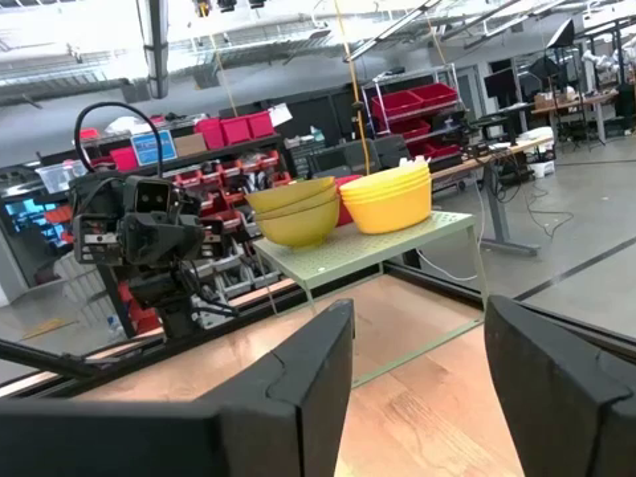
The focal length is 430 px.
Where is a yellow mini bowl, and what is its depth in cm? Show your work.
Location: (388, 213)
Opposite edges: (354, 220), (431, 200)
Size in pixels = √((431 − 354)² + (220 − 200)²) = 80 px
Actual size ≈ 9.4 cm
Depth = focal length × actual size ÷ size in pixels = 430 × 9.4 ÷ 80 = 50.5 cm
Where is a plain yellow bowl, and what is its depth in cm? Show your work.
Location: (300, 229)
Opposite edges: (264, 234), (337, 219)
Size in pixels = √((337 − 264)² + (234 − 219)²) = 75 px
Actual size ≈ 9.3 cm
Depth = focal length × actual size ÷ size in pixels = 430 × 9.3 ÷ 75 = 53.3 cm
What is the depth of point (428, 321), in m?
0.58
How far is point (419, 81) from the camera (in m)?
4.91
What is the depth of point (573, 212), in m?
3.67
